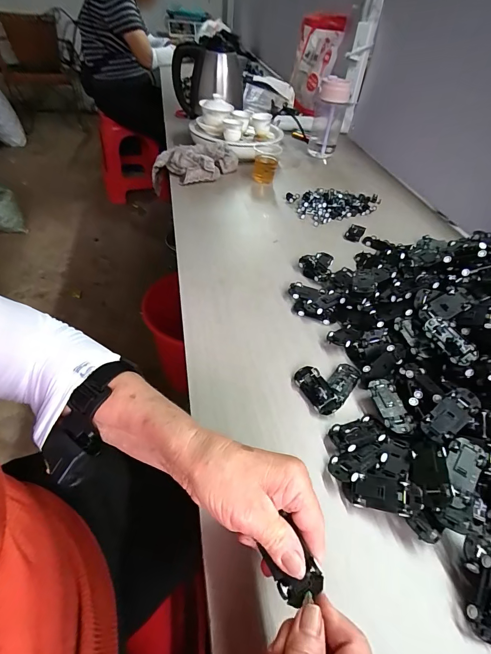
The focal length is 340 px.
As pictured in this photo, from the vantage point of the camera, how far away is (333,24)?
104.1 centimetres

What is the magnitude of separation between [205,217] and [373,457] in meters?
0.517

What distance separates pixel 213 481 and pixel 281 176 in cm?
77.7

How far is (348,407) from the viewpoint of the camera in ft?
1.284

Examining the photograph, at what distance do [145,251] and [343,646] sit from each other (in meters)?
1.832

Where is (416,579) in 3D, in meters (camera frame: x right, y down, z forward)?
(0.144, 0.212, 0.283)

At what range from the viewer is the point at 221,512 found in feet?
0.729

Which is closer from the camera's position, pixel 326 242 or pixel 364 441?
pixel 364 441

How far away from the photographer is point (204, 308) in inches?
19.34

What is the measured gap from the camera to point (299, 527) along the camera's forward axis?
0.778 ft

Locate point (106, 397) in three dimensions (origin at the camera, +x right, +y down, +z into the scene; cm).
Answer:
(-11.6, 5.9, 28.2)

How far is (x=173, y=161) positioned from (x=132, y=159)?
4.210 ft

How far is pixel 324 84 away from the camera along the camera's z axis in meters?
0.855

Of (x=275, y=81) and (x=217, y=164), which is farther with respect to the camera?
(x=275, y=81)

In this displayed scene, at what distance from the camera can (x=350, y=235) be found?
0.671 m

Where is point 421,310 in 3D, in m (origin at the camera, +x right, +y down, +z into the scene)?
(0.228, -0.021, 0.439)

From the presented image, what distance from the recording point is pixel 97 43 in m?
1.486

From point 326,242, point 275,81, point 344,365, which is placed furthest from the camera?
point 275,81

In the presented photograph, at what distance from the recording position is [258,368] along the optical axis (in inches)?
16.76

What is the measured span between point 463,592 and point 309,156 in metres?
0.971

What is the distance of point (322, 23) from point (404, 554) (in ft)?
4.486

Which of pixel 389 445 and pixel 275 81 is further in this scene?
pixel 275 81

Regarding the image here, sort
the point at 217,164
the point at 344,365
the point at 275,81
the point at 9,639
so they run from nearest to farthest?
1. the point at 9,639
2. the point at 344,365
3. the point at 217,164
4. the point at 275,81
